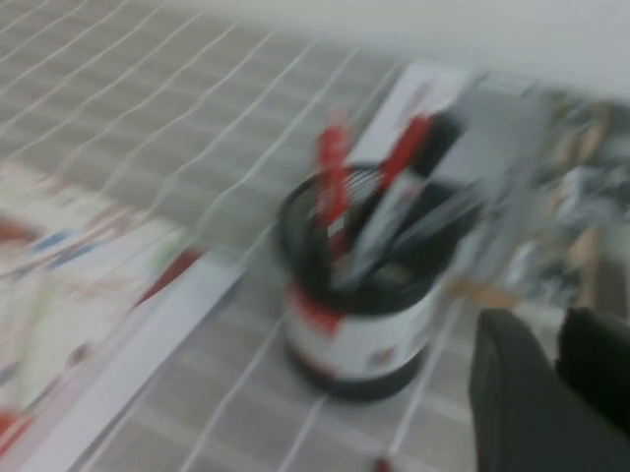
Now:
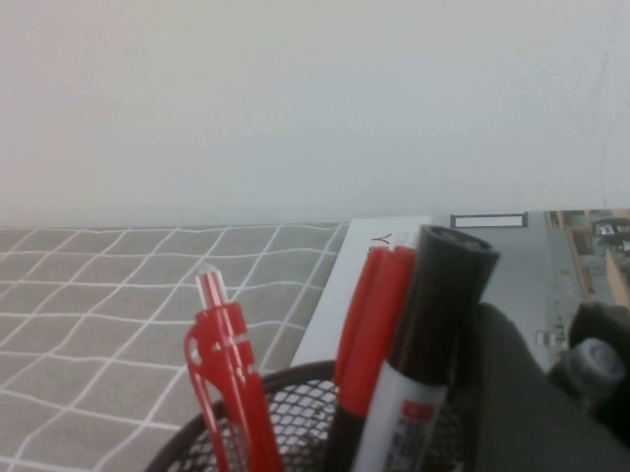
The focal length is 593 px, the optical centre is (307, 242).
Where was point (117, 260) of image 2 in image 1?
[225, 52]
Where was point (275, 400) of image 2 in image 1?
[349, 176]
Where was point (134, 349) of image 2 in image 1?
[241, 126]
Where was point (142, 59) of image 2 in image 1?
out of view
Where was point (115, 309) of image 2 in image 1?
[226, 93]
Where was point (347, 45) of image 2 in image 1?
out of view
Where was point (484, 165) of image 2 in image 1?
[515, 42]
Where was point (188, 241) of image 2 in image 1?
[279, 49]
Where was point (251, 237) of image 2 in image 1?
[328, 57]
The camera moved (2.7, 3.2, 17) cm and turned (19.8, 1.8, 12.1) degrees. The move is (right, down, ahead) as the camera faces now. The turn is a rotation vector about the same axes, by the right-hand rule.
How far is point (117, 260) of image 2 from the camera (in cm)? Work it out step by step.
In image 1: (225, 52)
Lens distortion: small
With the camera's turn undone = (225, 52) rotated by (-19.8, -1.8, -12.1) degrees = (194, 283)
Parallax in x = 194 − 117 = 77 px
Pixels from centre = 194 − 307 = -113 px
Depth = (focal length × move right − pixels from centre × move ahead) / parallax = (593 × 2.7 − (-113) × 17) / 77 = (1601.1 − (-1921)) / 77 = 3522.1 / 77 = 45.7 cm
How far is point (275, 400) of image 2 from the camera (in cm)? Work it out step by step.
In image 1: (349, 176)
Lens distortion: small
With the camera's turn undone = (349, 176) rotated by (-19.8, -1.8, -12.1) degrees = (338, 377)
Parallax in x = 338 − 275 = 63 px
Pixels from centre = 338 − 307 = 31 px
Depth = (focal length × move right − pixels from centre × move ahead) / parallax = (593 × 2.7 − 31 × 17) / 63 = (1601.1 − 527) / 63 = 1074.1 / 63 = 17.0 cm
